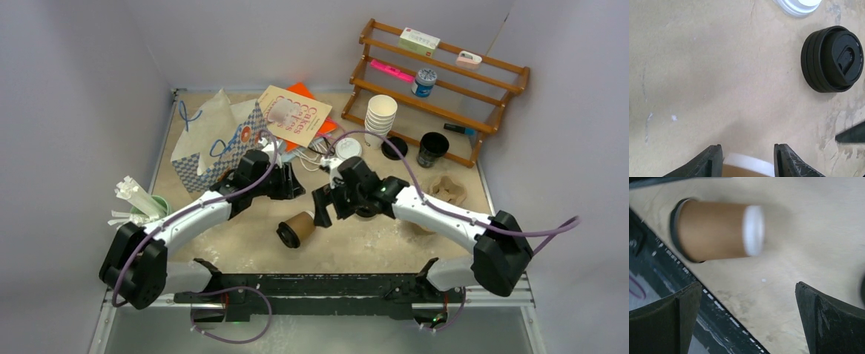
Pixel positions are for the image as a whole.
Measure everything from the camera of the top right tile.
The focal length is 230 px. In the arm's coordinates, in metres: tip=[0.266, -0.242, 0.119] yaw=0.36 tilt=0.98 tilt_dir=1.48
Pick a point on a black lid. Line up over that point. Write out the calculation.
Black lid: at (832, 58)
Going straight down, the gripper lands at: (695, 134)
Gap right in the image ≈ 0.155 m
Gap up in the image ≈ 0.089 m
Image right, in the arm's axes = (cos(yaw), sin(yaw)) = (cos(0.36), sin(0.36)) = (0.936, 0.352)
Image up, in the arm's axes = (-sin(yaw), cos(yaw)) = (-0.352, 0.936)
Move = gap right × image right + gap up × image up = 0.155 × (0.936, 0.352) + 0.089 × (-0.352, 0.936) = (0.114, 0.138) m
Goal = tip + move = (0.266, -0.242) + (0.114, 0.138) = (0.380, -0.104) m
Distance to move = √(0.114² + 0.138²) = 0.179 m
Lined up before moving (within 0.02 m)? 0.179 ≥ 0.02, so no
